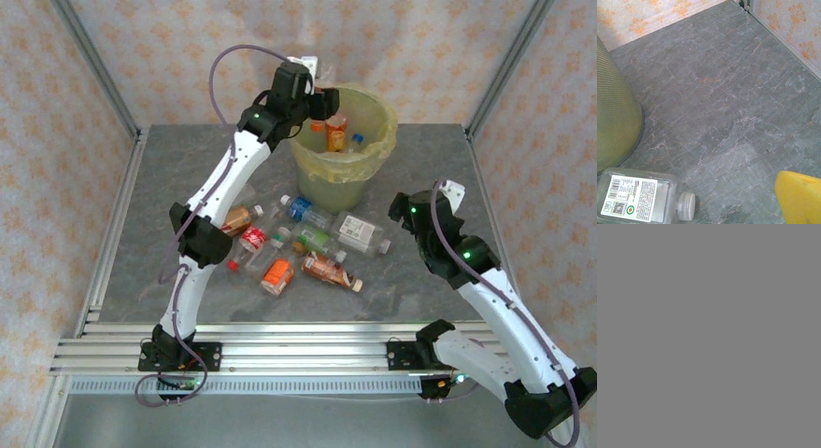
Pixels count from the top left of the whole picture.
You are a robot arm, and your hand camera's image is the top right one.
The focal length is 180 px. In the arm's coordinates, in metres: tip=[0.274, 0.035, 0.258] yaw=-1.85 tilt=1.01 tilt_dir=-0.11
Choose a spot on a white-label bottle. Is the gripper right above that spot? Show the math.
White-label bottle: pixel (638, 196)
Where the gripper would land: (721, 205)
Offset right in the image ≈ -0.125 m
Offset up in the image ≈ 0.011 m
Image right, in the arm's axes = (cos(yaw), sin(yaw)) = (cos(-1.85), sin(-1.85)) = (-0.276, -0.961)
Image up, in the arm's axes = (-sin(yaw), cos(yaw)) = (0.961, -0.276)
Move = offset right × image right + offset up × image up = -0.125 × (-0.276, -0.961) + 0.011 × (0.961, -0.276) = (0.045, 0.117) m
Goal = tip + move = (0.274, 0.035) + (0.045, 0.117) = (0.319, 0.152) m
Distance to move = √(0.045² + 0.117²) = 0.125 m
Lined up (within 0.02 m)? 0.125 ≥ 0.02, so no
